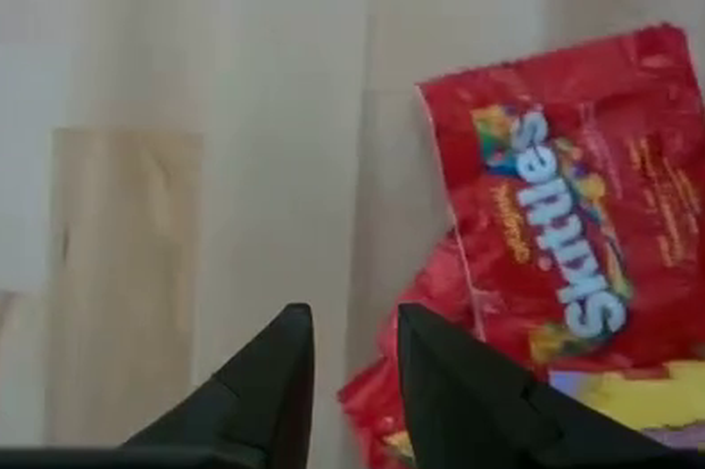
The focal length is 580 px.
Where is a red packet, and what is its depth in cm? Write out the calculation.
Position in the image: (573, 131)
Edge pixels: (551, 52), (625, 367)
Span in pixels = √((625 - 551)² + (367 - 52)²) = 324 px
Actual span ≈ 8.1 cm
Depth = focal length × actual span / span in pixels = 580 × 8.1 / 324 = 14.5 cm
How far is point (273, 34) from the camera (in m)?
0.158
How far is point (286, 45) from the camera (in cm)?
15.8
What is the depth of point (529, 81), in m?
0.147
